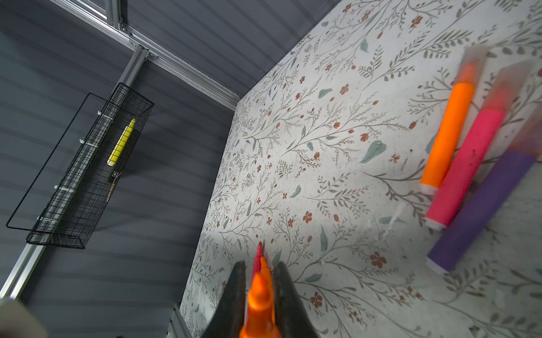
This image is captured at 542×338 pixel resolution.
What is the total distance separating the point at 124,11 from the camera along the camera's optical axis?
0.590 m

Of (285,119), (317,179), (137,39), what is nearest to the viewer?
(317,179)

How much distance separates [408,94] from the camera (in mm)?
219

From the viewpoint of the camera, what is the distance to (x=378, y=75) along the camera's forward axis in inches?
10.34

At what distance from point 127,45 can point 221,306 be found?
849 mm

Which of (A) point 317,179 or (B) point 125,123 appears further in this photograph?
(B) point 125,123

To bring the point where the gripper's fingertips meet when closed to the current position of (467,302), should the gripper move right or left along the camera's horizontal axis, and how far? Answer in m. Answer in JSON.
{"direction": "right", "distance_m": 0.148}

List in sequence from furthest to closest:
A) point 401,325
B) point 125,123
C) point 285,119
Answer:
point 125,123 → point 285,119 → point 401,325

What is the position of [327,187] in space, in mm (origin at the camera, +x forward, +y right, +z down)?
(270, 94, 30)

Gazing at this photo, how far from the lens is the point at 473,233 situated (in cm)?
13.5

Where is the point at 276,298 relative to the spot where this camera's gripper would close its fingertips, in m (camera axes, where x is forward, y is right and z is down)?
(-0.020, 0.007, -0.001)

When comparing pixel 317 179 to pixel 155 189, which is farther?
pixel 155 189

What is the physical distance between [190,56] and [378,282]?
793 mm

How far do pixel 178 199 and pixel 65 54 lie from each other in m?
0.516

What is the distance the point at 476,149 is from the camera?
147mm

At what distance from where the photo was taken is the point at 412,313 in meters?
0.155

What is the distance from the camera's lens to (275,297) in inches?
3.08

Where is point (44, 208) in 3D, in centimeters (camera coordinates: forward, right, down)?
(46.2, -52.8, 10.1)

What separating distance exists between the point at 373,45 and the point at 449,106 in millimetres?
168

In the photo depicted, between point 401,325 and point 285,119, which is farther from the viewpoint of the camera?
point 285,119

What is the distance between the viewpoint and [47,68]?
0.528 m

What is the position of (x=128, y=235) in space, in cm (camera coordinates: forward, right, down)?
(56.5, -39.5, 19.7)

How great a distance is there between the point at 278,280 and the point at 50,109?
754 millimetres

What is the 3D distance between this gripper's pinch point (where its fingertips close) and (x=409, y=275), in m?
0.154

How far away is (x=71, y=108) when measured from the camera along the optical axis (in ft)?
1.783

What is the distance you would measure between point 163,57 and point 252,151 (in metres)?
0.504

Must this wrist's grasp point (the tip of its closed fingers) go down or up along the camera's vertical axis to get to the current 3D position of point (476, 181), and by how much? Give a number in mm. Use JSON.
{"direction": "up", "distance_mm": 38}
